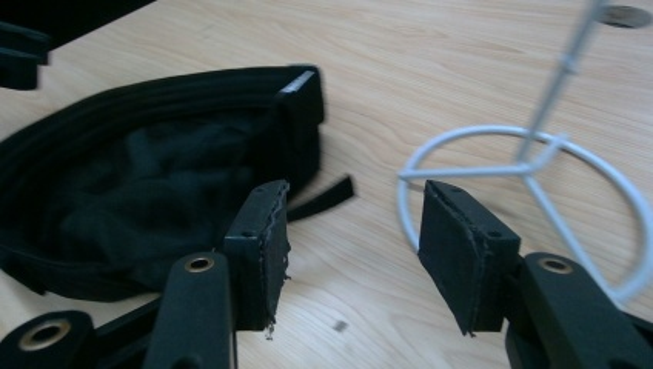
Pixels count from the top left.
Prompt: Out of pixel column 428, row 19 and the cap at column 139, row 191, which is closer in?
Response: cap at column 139, row 191

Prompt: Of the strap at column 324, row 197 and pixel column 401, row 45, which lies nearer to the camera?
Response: strap at column 324, row 197

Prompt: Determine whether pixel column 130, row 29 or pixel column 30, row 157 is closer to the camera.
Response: pixel column 30, row 157

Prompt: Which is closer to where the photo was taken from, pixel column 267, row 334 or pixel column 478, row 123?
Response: pixel column 267, row 334

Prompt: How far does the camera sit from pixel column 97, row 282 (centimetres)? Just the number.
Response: 17.5

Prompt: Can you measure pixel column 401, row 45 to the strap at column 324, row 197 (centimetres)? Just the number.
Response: 20.4

